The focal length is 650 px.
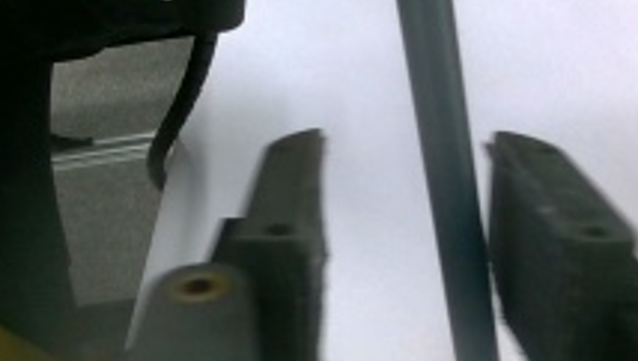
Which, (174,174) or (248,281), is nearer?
(248,281)

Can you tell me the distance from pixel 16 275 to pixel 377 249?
276mm

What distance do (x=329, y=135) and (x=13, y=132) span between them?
0.225 m

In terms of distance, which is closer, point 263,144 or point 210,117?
point 263,144

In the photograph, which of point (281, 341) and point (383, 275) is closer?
point (281, 341)

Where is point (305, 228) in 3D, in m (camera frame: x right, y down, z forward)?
(-0.002, 0.006, 0.080)

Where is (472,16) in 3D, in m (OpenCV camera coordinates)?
(0.104, -0.112, 0.429)

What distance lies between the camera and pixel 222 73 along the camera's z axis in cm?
41.9

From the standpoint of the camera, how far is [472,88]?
0.371m

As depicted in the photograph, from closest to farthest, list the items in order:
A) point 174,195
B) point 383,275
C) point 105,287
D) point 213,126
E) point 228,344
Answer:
1. point 228,344
2. point 383,275
3. point 174,195
4. point 213,126
5. point 105,287

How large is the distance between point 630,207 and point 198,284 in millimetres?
264

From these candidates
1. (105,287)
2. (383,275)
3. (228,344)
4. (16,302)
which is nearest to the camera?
(228,344)

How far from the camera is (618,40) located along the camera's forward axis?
385 millimetres

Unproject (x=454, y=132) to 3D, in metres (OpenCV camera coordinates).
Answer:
(0.018, -0.006, 0.083)

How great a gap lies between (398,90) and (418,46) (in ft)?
0.943

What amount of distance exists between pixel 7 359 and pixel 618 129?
0.354 metres

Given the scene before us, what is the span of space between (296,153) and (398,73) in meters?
0.296

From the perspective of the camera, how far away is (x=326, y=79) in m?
0.398

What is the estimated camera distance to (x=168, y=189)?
0.342m

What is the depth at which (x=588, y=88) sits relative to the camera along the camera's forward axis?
0.355 metres

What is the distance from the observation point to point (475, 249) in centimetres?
8.8

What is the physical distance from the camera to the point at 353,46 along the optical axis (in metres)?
0.422

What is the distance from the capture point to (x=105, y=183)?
154.8cm
